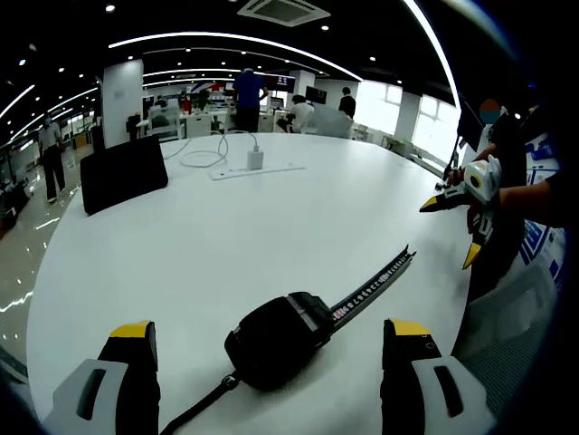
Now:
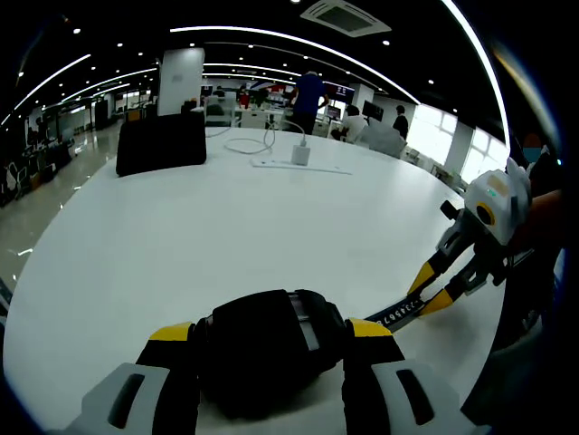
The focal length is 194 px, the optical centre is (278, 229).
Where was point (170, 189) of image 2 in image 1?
[145, 220]
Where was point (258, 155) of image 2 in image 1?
[215, 166]
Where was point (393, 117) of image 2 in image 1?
[338, 98]
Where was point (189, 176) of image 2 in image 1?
[158, 202]
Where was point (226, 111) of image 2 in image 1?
[171, 120]
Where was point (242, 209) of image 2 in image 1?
[218, 226]
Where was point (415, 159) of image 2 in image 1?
[364, 134]
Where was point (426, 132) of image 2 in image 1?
[372, 107]
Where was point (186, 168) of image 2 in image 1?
[152, 193]
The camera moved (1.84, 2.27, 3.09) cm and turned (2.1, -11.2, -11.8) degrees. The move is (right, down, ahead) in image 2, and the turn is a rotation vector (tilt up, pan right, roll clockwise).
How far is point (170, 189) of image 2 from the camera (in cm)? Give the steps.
In image 1: (145, 220)
Lens distortion: too large to triangulate
Estimated depth ≈ 29.9 cm
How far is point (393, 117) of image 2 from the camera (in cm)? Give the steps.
In image 1: (338, 98)
Lens distortion: too large to triangulate
Estimated depth ≈ 459.4 cm
